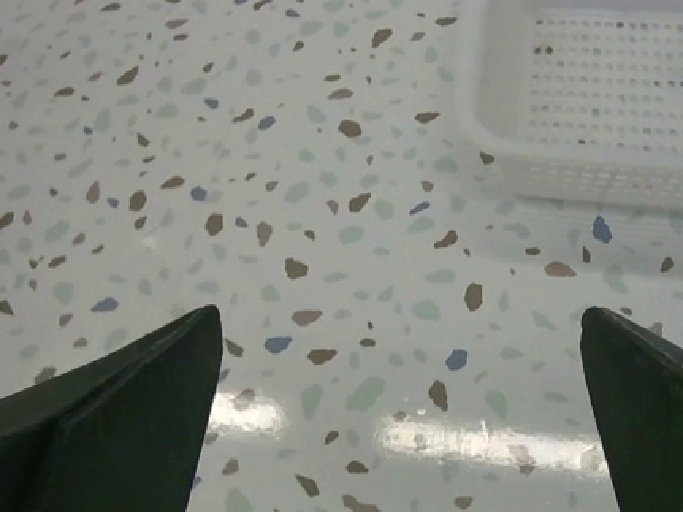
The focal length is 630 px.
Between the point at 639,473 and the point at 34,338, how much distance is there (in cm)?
45.1

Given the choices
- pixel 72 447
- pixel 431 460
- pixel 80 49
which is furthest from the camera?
pixel 80 49

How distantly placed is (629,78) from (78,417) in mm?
493

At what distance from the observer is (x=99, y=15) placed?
0.62m

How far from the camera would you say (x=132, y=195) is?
1.678ft

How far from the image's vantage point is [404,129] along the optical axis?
0.49 meters

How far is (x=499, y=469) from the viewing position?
365mm

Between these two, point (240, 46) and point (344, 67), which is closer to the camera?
point (344, 67)

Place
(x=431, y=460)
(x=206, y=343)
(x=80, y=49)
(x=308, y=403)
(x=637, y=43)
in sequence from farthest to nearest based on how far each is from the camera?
(x=80, y=49) → (x=637, y=43) → (x=308, y=403) → (x=431, y=460) → (x=206, y=343)

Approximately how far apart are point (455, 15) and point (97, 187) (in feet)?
1.10

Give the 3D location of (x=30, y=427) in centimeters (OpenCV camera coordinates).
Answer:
(-3.8, 2.1, 8.1)

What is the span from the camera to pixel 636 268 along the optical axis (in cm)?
40.4

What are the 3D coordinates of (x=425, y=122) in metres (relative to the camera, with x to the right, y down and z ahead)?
(0.067, -0.106, 0.492)

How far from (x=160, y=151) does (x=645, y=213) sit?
38.2cm

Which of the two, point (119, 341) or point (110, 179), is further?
point (110, 179)

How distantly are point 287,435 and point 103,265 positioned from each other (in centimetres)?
19.8

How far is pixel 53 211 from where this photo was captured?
51.9 centimetres

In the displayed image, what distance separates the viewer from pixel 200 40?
58.0 cm

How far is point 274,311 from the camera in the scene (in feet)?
1.45

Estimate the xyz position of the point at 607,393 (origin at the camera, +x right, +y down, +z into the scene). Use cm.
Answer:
(5.6, 2.9, 12.7)

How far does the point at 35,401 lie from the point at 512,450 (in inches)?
12.87

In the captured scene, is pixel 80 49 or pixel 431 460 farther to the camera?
pixel 80 49

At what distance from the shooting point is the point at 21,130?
567mm
